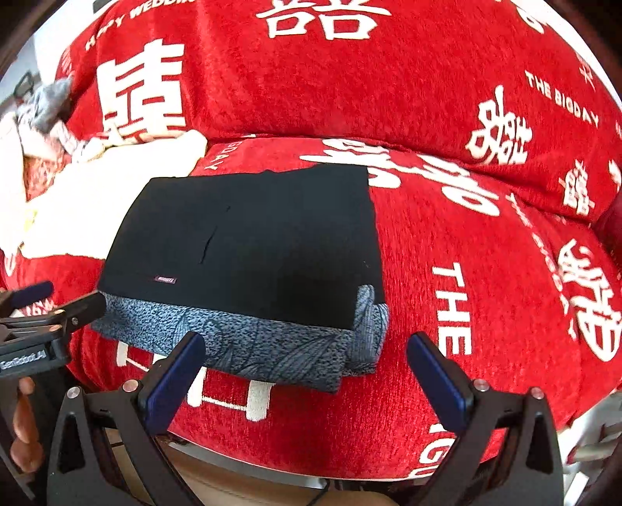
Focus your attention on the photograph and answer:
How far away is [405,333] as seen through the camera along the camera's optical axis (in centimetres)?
20.7

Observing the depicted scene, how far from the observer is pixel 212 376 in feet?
0.63

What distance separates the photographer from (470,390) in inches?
2.38

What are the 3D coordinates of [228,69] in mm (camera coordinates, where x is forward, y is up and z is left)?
(342, 403, 158)

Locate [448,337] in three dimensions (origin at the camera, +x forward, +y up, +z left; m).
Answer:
(0.198, -0.070, -0.141)

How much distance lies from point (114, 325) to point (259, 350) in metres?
0.14

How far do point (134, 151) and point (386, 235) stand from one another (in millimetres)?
614

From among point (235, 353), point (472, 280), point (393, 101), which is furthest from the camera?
point (393, 101)

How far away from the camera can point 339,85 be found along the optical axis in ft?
1.13

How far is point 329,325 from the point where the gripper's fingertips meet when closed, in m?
0.02

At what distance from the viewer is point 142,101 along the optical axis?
0.38m

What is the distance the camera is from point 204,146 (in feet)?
1.43

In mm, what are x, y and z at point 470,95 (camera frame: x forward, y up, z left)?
(286, 335, -322)

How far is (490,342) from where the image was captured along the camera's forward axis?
189 mm

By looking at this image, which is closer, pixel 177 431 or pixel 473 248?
pixel 177 431

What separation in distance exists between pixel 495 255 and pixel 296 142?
0.40 meters

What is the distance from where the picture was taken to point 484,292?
221 millimetres

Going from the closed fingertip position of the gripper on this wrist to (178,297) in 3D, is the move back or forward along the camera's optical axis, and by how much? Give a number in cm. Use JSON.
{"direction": "forward", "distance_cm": 3.1}

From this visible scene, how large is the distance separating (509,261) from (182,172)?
0.56m

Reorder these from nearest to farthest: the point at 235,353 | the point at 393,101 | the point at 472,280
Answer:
1. the point at 235,353
2. the point at 472,280
3. the point at 393,101

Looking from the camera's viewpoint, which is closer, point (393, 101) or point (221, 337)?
point (221, 337)

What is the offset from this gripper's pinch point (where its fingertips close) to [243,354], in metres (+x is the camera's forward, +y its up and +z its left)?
(0.013, -0.020, 0.042)

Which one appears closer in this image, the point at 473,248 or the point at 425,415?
the point at 425,415

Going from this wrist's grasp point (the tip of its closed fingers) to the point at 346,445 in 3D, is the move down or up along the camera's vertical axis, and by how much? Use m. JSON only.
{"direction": "down", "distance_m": 0.120}

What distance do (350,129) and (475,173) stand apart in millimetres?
284

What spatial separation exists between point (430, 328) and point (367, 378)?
3.12 inches

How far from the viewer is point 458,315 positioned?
0.685 ft
